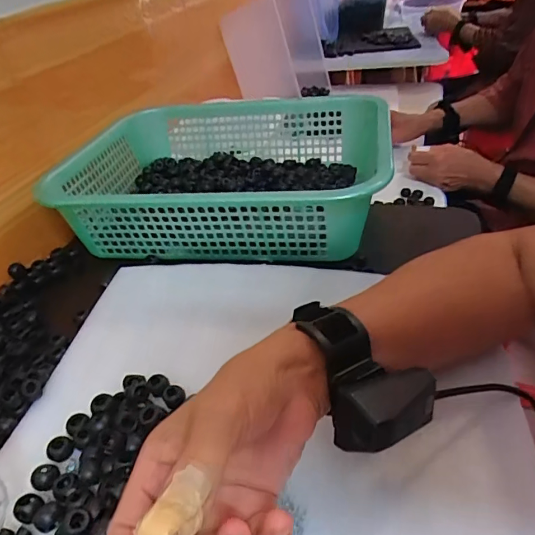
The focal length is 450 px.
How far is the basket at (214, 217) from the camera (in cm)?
56.3
